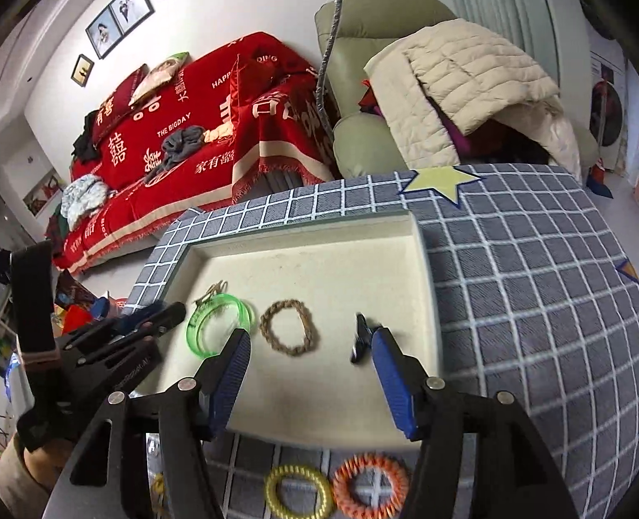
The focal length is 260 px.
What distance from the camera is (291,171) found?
3.078 ft

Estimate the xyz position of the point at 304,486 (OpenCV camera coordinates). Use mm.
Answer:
(-9, 169, 134)

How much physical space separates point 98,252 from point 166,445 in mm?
2010

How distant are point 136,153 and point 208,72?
820mm

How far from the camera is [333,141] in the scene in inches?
27.17

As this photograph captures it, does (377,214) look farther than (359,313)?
Yes

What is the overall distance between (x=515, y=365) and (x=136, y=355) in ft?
0.89

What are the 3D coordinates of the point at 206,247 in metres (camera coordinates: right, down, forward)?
(-0.156, -0.017, 0.329)

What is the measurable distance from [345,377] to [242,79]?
1077 mm

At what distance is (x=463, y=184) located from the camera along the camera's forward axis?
0.30 meters

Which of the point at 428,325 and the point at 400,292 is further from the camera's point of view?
the point at 400,292

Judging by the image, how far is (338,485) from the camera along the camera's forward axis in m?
0.12

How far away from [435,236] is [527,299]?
12.3 centimetres

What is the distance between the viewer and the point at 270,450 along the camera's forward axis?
0.16 meters

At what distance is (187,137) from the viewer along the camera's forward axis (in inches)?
45.87

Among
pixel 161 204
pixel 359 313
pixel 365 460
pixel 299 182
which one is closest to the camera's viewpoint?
pixel 365 460

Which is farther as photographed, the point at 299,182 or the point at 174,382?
the point at 299,182

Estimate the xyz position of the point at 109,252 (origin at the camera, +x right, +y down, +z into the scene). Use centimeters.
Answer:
(-148.5, -6.9, 136.1)

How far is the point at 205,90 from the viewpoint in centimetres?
118.2

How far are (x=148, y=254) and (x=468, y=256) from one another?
6.019ft

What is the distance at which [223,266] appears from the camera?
322 mm

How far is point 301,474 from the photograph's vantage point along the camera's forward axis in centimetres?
14.0

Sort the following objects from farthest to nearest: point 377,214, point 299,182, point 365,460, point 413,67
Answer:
point 299,182 > point 413,67 > point 377,214 > point 365,460
